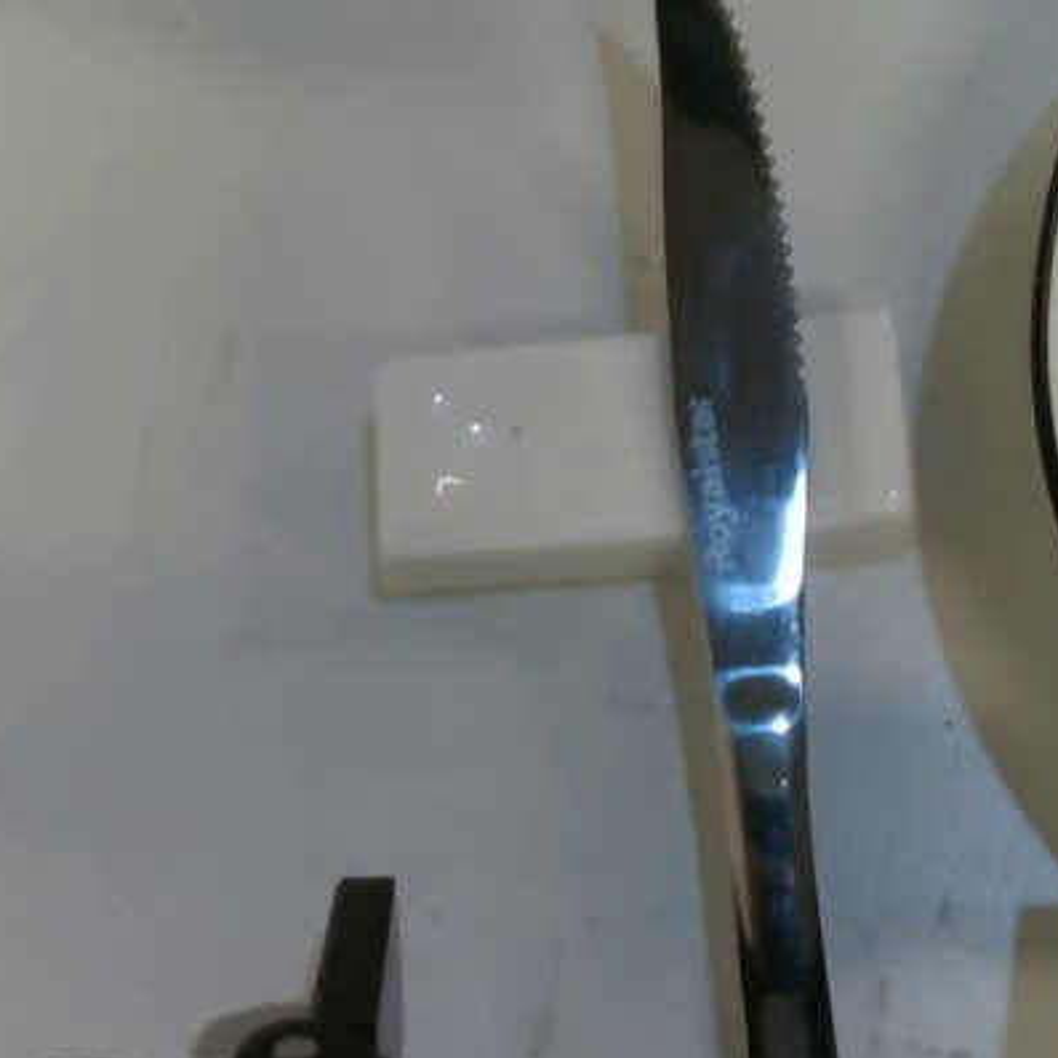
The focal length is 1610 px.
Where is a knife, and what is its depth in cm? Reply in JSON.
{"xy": [739, 401], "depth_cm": 22.3}
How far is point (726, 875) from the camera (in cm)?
22.9
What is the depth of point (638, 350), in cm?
23.4
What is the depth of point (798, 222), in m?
0.25
